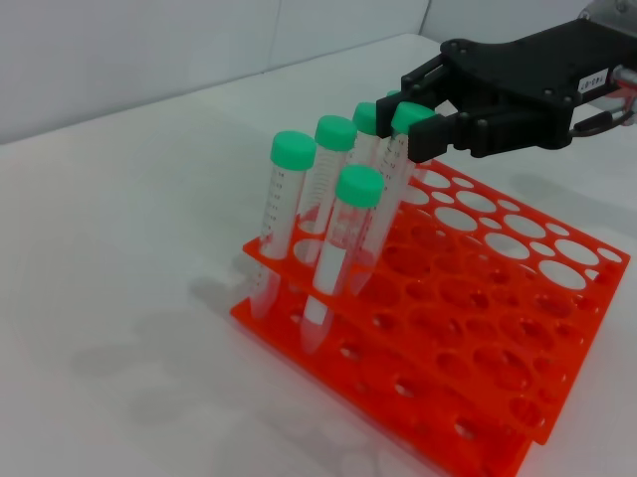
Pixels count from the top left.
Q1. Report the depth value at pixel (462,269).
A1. 13.8in, roughly.

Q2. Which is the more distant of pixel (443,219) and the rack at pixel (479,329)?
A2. I'd go with pixel (443,219).

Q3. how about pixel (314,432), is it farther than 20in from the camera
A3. No.

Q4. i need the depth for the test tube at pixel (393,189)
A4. It's 12.7in away.

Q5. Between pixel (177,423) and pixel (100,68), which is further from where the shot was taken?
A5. Pixel (100,68) sits farther back.

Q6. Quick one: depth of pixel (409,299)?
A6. It's roughly 12.3in from the lens.

